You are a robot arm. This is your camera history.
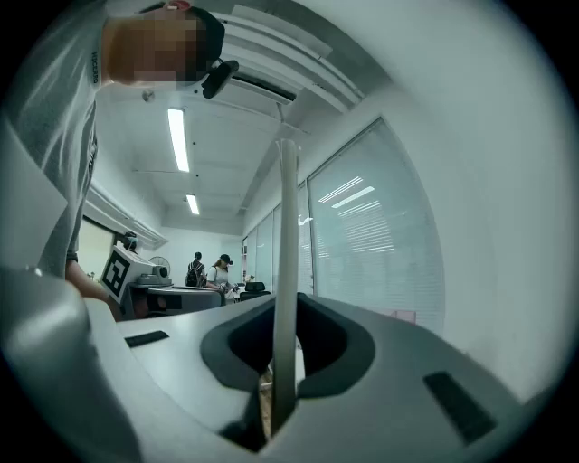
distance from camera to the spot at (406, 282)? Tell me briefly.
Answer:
Its depth is about 2.1 ft.
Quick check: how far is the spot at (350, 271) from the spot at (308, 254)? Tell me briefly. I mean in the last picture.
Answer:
Straight line: 1.8 ft.
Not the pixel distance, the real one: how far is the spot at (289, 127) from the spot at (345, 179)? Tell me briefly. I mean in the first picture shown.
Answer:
5.4 ft
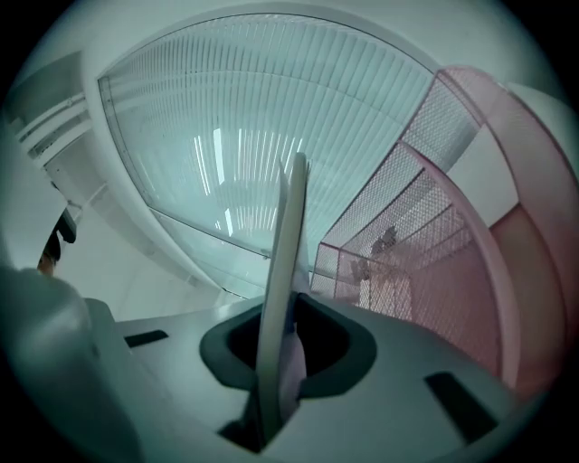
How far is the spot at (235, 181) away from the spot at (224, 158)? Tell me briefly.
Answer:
About 0.3 ft, straight-line.
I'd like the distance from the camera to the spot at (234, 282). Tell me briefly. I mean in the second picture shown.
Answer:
Depth: 7.4 ft.
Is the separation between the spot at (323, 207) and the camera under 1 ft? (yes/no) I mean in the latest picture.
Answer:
no
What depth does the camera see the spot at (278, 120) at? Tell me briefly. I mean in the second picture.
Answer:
Somewhere near 1.0 ft.
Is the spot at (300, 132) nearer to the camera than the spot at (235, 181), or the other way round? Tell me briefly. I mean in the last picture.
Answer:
Looks like the spot at (300, 132).
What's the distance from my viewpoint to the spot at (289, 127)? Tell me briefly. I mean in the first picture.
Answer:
Maybe 6.7 ft.
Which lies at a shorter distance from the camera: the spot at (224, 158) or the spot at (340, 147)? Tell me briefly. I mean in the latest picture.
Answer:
the spot at (340, 147)
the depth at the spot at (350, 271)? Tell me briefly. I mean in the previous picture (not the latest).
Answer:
About 3.3 ft.
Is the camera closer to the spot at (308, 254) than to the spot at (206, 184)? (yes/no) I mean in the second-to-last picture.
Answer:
yes
